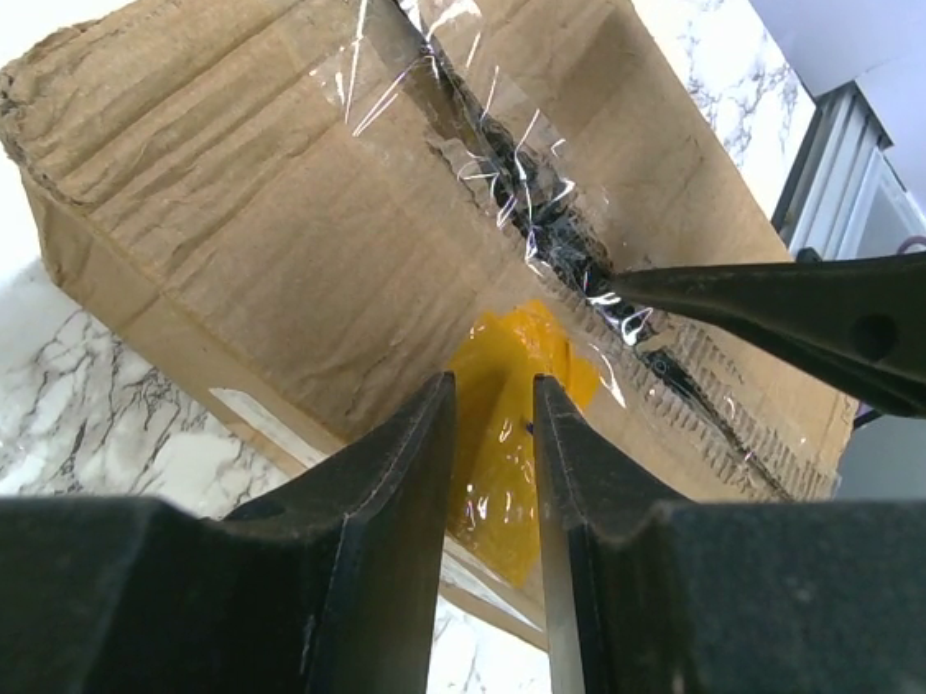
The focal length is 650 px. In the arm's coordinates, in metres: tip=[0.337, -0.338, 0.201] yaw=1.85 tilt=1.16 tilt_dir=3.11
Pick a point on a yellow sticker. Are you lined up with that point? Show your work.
Yellow sticker: pixel (497, 398)
Spot straight below the gripper: (482, 388)
Error right in the picture ≈ 0.005 m
Error up in the picture ≈ -0.002 m
Picture right, in the arm's axes = (cos(yaw), sin(yaw)) = (cos(1.85), sin(1.85)) = (-0.276, 0.961)
Picture up, in the arm's axes = (-sin(yaw), cos(yaw)) = (-0.961, -0.276)
Move = error right * picture right + error up * picture up = 0.005 * (-0.276, 0.961) + (-0.002) * (-0.961, -0.276) = (0.001, 0.005) m
Target = tip + move = (0.337, -0.338) + (0.001, 0.005) = (0.338, -0.333) m
Distance to move = sqrt(0.001^2 + 0.005^2) = 0.005 m
Lined up (within 0.02 m)? 0.005 < 0.02, so yes
